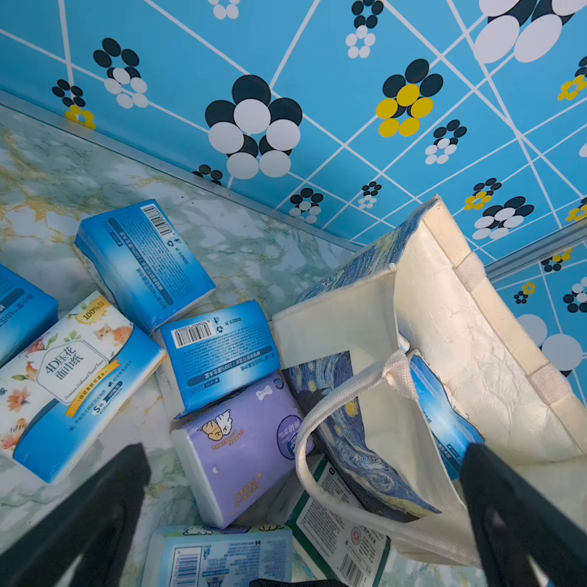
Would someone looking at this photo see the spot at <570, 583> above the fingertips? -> No.
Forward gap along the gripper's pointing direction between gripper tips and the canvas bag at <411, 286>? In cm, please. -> 31.2 cm forward.
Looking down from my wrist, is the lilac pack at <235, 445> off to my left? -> Yes
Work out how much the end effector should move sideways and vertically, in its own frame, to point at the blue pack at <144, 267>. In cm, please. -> The sideways and vertical offset from the gripper's axis to the blue pack at <144, 267> is 17.2 cm to the left and 6.9 cm down.
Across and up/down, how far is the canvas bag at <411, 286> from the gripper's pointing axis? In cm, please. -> Move 14.7 cm to the right and 11.5 cm down.
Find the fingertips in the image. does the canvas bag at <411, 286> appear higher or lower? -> In the image, the canvas bag at <411, 286> appears higher than the fingertips.
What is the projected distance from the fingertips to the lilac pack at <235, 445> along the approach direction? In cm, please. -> That'd be 17.8 cm.
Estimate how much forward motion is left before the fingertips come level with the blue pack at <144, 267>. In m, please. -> That'd be 0.268 m.
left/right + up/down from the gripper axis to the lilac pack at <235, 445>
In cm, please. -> To center the lilac pack at <235, 445> on the tool axis, the gripper moves 6.8 cm to the left and 22.6 cm down.
